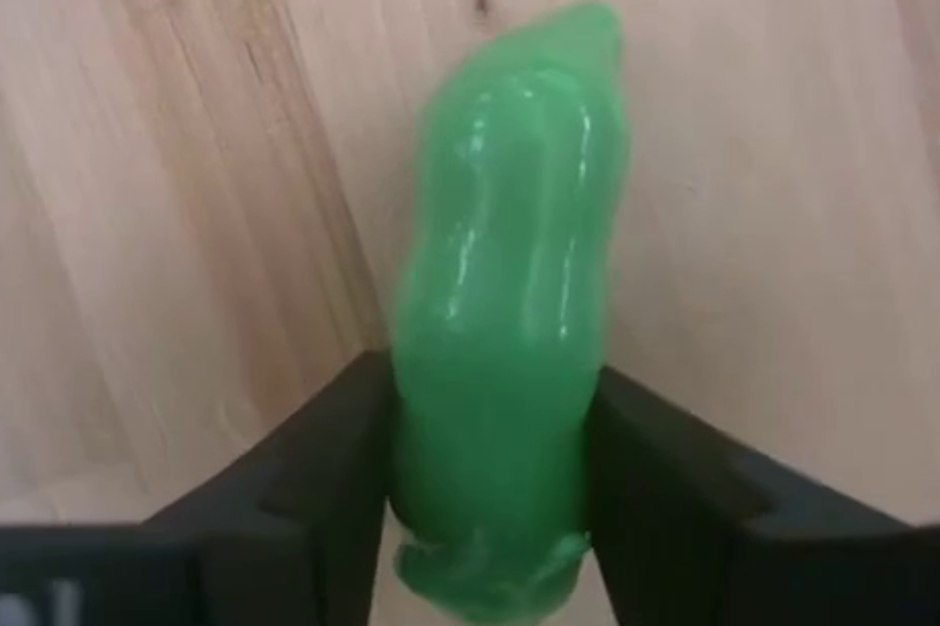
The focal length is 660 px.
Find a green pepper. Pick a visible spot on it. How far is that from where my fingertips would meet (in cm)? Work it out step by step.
Where the fingertips would meet: at (492, 381), depth ≈ 10.9 cm
Green pepper: at (504, 398), depth ≈ 8.2 cm
Ahead = object depth - fingertip depth = 8.2 - 10.9 = -2.7 cm
Right of the fingertips ≈ -0.1 cm
Down from the fingertips ≈ -0.2 cm
Distance = √(ahead² + right² + down²) = √((-2.7)² + (-0.1)² + (-0.2)²) = 2.7 cm
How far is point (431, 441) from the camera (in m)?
0.085
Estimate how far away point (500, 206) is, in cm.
8.0
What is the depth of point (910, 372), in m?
0.103
